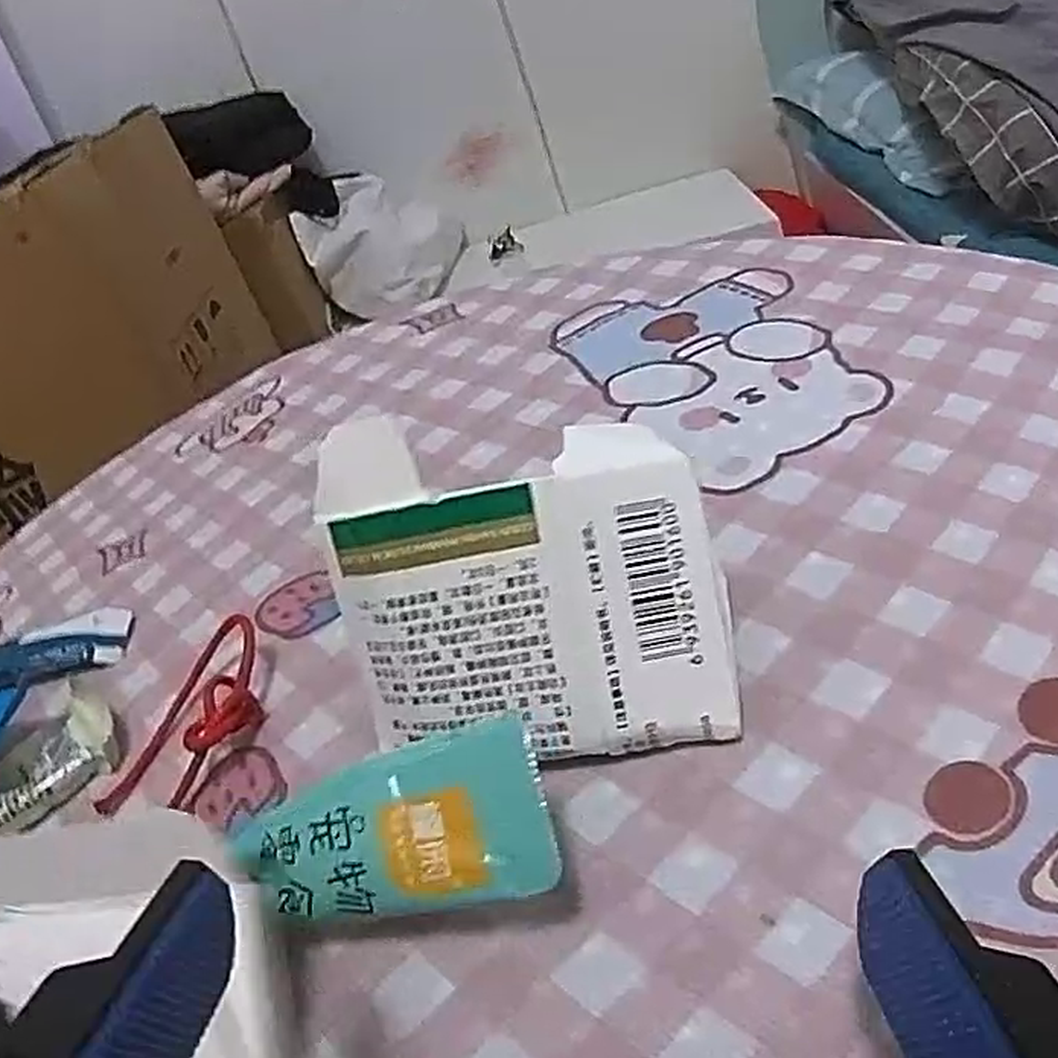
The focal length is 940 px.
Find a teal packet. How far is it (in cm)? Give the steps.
Pixel: (443, 822)
Opposite edges: (376, 757), (418, 912)
Apparent span = √((418 − 376)² + (912 − 757)²) = 161 px
Real span ≈ 2.8 cm
Depth = focal length × real span / apparent span = 940 × 2.8 / 161 = 16.3 cm
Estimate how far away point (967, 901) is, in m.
0.14
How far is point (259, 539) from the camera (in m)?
0.29
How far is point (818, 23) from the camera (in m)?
1.18
